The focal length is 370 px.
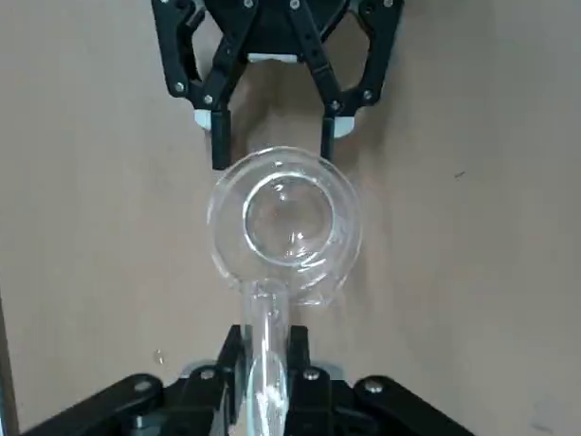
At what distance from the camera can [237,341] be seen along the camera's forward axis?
0.133m

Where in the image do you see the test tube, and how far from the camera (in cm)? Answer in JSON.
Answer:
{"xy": [266, 357], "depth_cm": 14.1}

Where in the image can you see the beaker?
[283,224]

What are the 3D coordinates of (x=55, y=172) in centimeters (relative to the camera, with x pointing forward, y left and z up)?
(27.5, 17.7, 3.4)

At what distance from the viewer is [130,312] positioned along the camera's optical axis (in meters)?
0.276

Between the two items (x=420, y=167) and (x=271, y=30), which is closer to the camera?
(x=271, y=30)

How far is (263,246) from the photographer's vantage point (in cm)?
25.3

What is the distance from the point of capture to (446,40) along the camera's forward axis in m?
0.273

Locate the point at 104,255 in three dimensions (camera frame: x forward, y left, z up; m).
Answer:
(0.275, 0.140, -0.028)

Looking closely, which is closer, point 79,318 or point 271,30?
point 271,30

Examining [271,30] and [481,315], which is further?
[481,315]

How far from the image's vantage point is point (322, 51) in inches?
7.72

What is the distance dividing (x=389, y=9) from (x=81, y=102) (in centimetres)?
22.4

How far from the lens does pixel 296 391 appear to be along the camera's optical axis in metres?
0.099

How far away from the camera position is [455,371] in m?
0.276

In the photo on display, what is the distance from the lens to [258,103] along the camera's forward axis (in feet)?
0.895

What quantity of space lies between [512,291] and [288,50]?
23.6 cm

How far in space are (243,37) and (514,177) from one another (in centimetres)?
21.8

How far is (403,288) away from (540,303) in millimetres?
106
